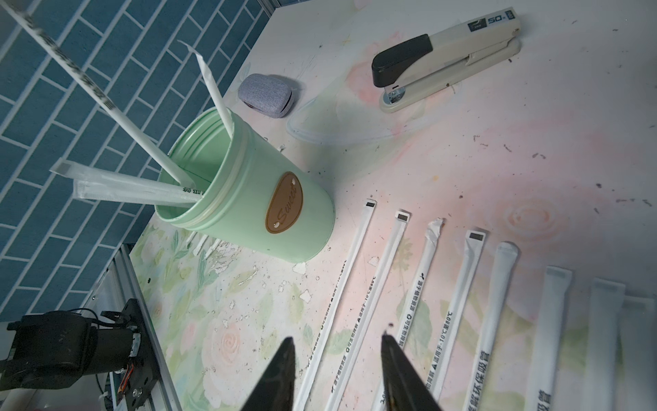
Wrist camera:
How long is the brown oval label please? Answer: 2.2 inches.
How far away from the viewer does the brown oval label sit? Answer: 8.6 inches.
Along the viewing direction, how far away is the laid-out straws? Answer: 7.6 inches.
